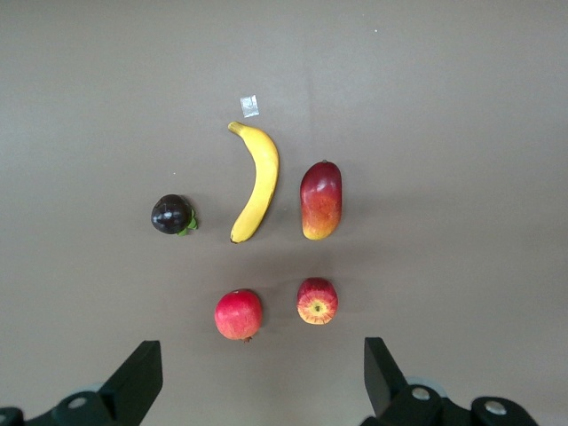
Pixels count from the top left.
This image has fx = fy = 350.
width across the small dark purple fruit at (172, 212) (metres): 0.06
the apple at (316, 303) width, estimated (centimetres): 6
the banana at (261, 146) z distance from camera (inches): 20
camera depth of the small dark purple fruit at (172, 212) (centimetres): 52
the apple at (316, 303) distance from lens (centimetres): 53
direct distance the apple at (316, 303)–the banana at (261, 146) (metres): 0.25
